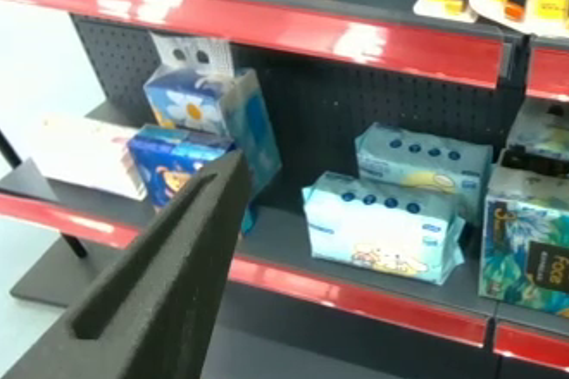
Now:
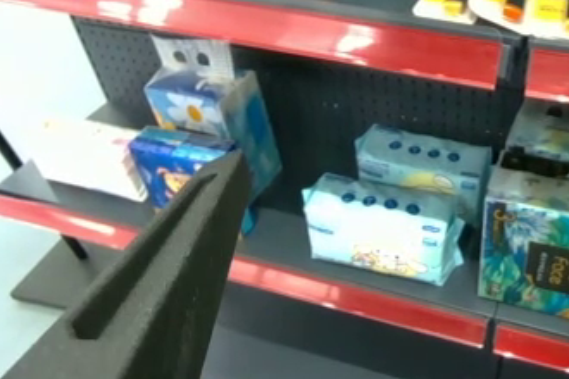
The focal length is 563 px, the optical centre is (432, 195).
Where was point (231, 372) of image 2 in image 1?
[233, 372]
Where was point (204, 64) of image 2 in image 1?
[203, 62]
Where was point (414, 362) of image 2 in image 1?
[414, 361]
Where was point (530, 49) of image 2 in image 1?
[531, 47]
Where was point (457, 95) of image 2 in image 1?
[458, 94]
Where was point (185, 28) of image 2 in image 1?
[184, 26]
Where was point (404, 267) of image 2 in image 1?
[404, 267]
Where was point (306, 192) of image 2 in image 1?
[306, 190]
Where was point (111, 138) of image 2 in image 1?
[110, 136]
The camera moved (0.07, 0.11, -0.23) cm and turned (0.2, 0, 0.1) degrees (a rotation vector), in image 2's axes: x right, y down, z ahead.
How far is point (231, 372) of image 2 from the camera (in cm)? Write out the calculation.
Same point in image 1: (233, 372)
Lens distortion: small
With the camera's turn undone = (233, 372) rotated by (-0.2, 0, -0.1) degrees = (233, 375)
Parallax in y = 375 - 372 = 3 px, too small to triangulate
Estimated depth ≈ 106.3 cm
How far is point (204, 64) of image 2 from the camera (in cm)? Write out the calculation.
Same point in image 1: (203, 62)
Lens distortion: small
With the camera's turn undone = (203, 62) rotated by (-0.2, 0, -0.1) degrees = (203, 64)
Parallax in x = 203 - 204 = -1 px, too small to triangulate
Estimated depth ≈ 80.2 cm
